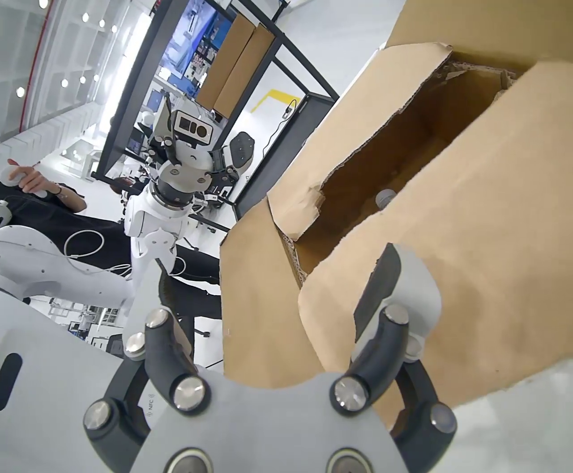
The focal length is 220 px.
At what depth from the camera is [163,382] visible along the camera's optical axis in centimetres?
6.1

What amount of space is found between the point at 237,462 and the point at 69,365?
407mm

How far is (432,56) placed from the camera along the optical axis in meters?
0.18

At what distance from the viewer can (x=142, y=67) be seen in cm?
62.7

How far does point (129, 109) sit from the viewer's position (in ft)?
2.35

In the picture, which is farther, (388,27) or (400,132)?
(388,27)

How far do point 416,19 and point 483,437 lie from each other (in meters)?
0.42

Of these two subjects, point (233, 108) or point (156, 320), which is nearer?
point (156, 320)

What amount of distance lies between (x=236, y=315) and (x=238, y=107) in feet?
2.35

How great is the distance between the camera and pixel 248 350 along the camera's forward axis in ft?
0.75

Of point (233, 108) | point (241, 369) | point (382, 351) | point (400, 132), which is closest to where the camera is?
point (382, 351)

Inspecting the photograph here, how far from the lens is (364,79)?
246mm

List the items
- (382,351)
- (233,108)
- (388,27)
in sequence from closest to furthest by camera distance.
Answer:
(382,351) < (233,108) < (388,27)

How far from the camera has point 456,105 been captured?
212mm

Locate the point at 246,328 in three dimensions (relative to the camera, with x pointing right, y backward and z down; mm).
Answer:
(-37, -244, 100)

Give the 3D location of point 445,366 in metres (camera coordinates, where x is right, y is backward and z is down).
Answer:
(0.094, -0.119, 0.072)

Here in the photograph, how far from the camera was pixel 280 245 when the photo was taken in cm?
26.2

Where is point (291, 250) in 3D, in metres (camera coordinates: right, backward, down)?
(0.013, -0.257, 0.016)

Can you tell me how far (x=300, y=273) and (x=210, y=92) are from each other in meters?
0.75

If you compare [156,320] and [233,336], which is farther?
[233,336]

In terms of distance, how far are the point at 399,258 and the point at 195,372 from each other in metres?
0.08

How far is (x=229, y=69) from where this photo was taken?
674 millimetres

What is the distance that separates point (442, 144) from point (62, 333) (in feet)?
2.16
